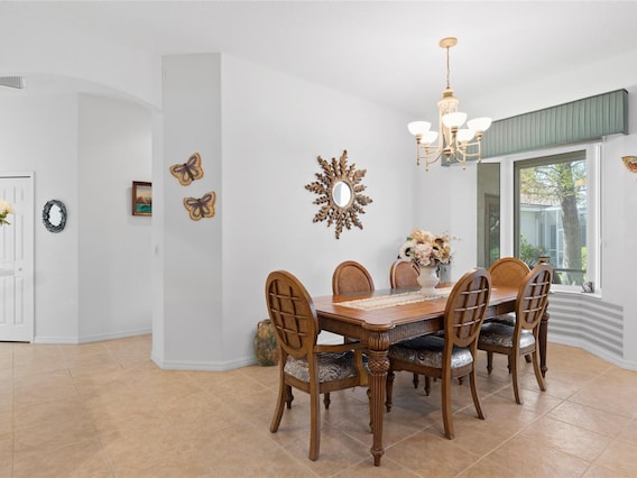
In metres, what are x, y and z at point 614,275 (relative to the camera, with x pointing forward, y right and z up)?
(3.78, 2.86, -0.35)

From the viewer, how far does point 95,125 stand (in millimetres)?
4718

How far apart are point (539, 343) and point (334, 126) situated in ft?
9.98

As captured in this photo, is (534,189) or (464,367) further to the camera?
(534,189)

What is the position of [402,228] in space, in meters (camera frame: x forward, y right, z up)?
(5.34, 1.14, 0.15)

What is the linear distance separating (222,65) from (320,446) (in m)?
3.23

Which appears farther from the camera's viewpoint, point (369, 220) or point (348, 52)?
point (369, 220)

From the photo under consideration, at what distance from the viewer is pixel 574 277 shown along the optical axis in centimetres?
444

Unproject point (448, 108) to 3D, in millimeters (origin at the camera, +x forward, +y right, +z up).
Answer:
(3168, 1047, 1056)

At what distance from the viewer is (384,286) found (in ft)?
16.9

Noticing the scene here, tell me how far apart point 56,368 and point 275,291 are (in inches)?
107

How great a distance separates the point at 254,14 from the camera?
2994 mm

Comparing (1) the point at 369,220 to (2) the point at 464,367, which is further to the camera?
(1) the point at 369,220

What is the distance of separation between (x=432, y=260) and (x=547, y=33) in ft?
7.08

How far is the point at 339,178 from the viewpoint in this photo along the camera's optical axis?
4.58 meters

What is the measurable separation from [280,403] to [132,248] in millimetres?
3426

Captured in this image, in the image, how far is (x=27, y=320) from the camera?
15.0 feet

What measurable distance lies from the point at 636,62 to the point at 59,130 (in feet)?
19.9

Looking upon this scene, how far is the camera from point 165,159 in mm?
3690

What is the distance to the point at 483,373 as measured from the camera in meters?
3.46

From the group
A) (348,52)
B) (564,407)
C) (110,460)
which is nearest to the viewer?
(110,460)

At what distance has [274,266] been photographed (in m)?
4.01

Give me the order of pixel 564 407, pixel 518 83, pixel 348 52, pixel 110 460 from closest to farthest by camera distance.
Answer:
pixel 110 460 → pixel 564 407 → pixel 348 52 → pixel 518 83
